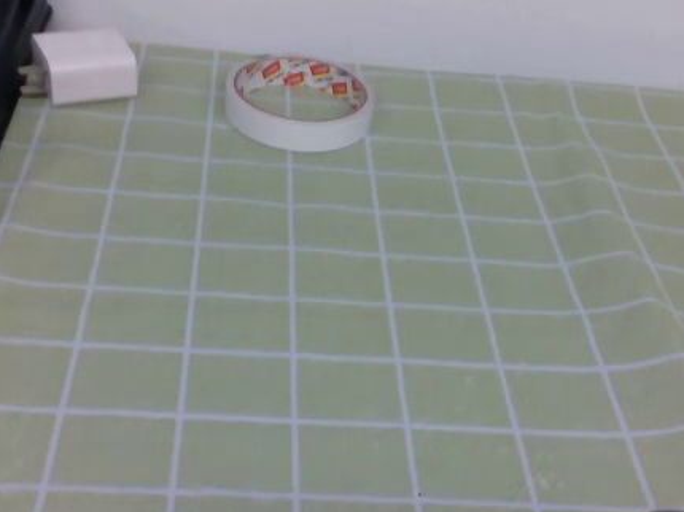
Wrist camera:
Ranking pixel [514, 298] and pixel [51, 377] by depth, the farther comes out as pixel [514, 298].
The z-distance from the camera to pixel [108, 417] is 40.6cm.
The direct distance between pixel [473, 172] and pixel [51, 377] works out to 29.6cm.
